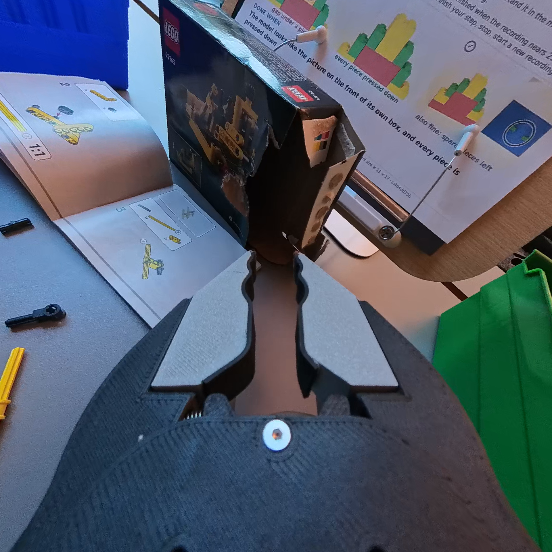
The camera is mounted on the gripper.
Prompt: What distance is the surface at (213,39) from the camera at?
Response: 14.1 cm

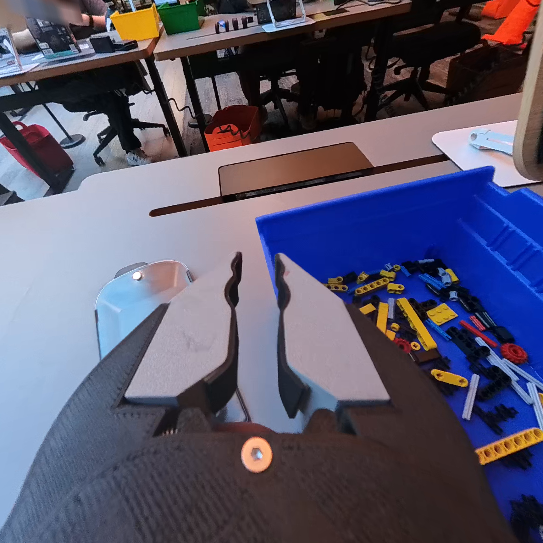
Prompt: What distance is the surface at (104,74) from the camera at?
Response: 127.2 cm

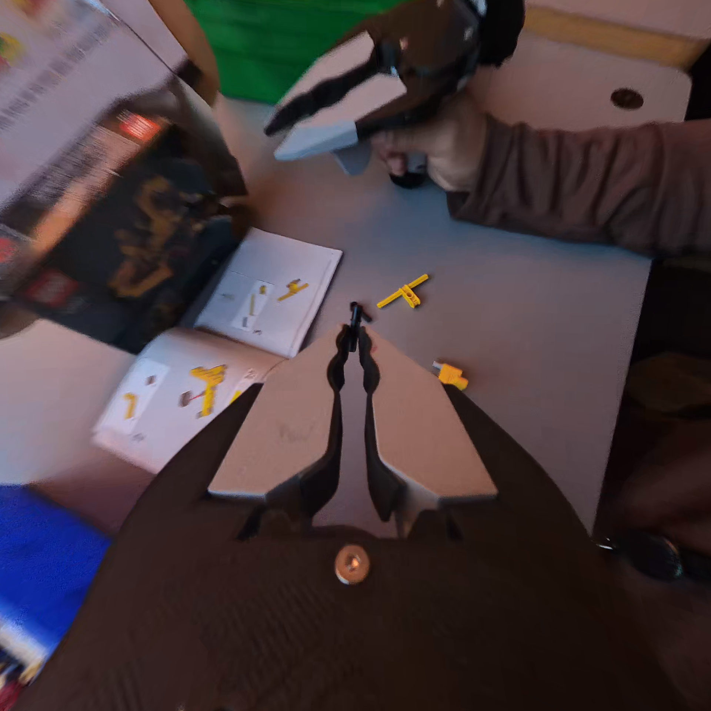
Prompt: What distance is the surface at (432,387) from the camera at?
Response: 9.4 cm

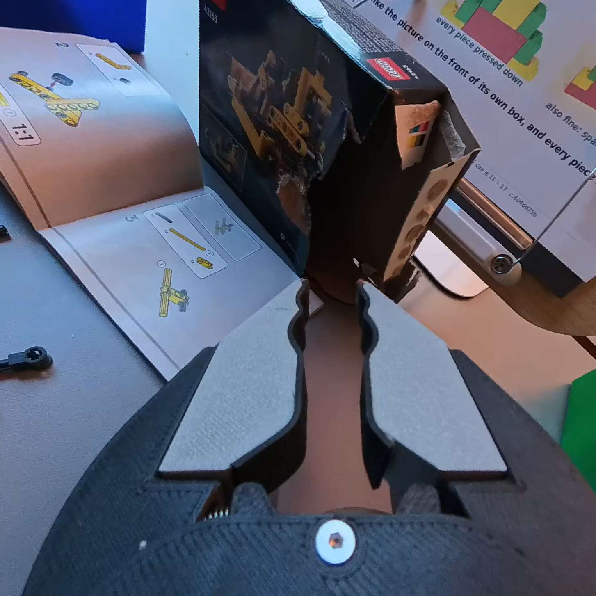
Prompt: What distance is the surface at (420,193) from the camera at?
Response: 13.3 cm

